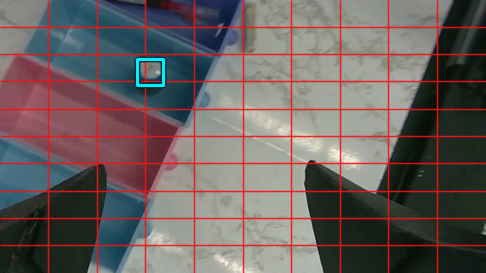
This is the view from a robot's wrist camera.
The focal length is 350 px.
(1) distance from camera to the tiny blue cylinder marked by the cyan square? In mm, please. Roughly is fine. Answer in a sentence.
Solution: Along the camera's viewing axis, the tiny blue cylinder marked by the cyan square is 331 mm out.
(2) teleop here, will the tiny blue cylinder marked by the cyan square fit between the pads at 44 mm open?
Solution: Yes.
